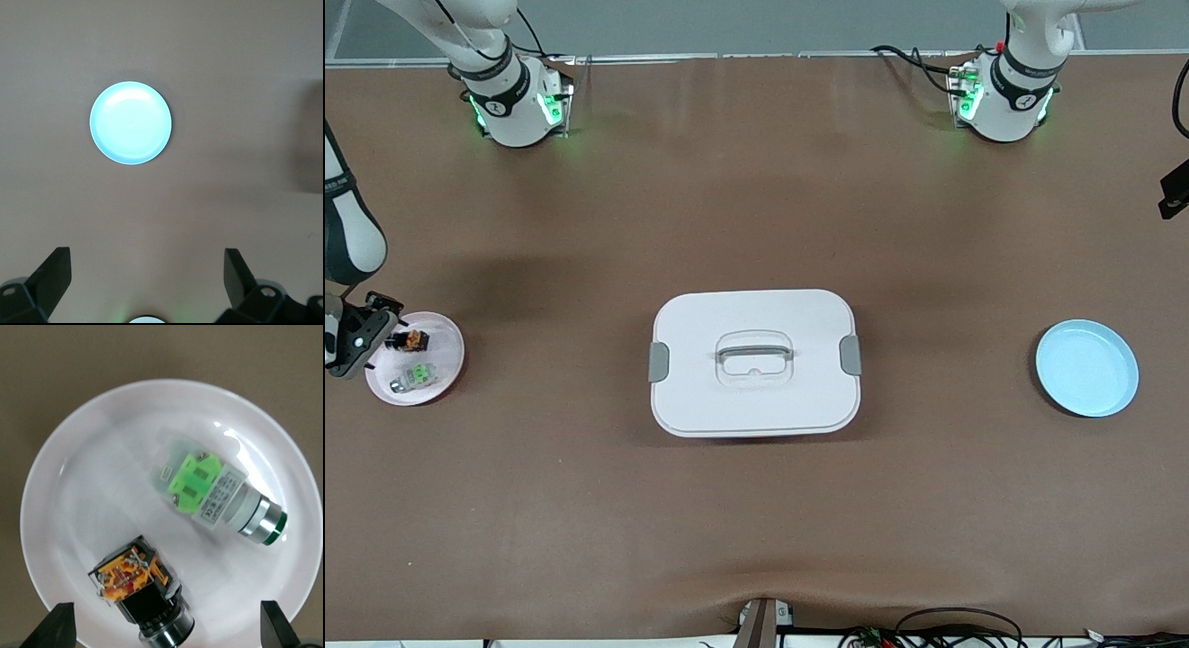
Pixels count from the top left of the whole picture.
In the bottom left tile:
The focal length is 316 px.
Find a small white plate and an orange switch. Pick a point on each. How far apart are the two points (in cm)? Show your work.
Small white plate: at (48, 475), depth: about 19.4 cm
Orange switch: at (139, 593), depth: about 18.4 cm
Gap across the image: about 9.1 cm
Depth gap = 19.4 - 18.4 = 1.0 cm
Total distance = sqrt(gap across the image^2 + depth gap^2) = sqrt(9.1^2 + 1.0^2) = 9.2 cm
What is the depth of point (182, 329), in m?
0.19
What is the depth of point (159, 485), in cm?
18.5
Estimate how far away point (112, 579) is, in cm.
18.6
